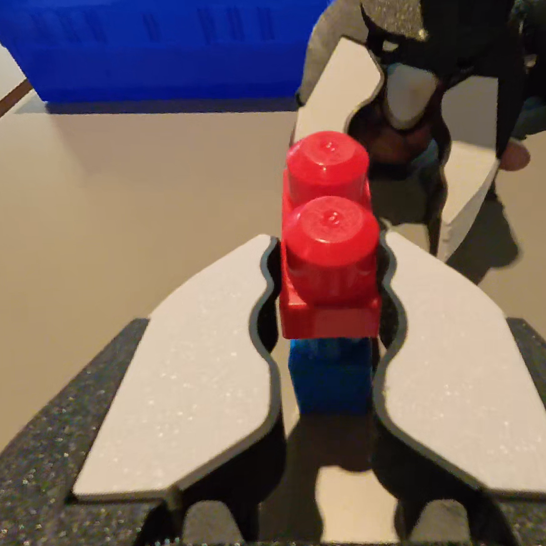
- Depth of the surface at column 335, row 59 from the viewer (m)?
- 0.210 m
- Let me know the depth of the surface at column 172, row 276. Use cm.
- 26.4 cm
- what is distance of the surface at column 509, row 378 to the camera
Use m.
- 0.076 m
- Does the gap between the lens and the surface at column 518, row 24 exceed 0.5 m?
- No
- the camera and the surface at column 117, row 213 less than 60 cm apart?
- Yes
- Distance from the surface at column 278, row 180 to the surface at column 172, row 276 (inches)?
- 4.1 in
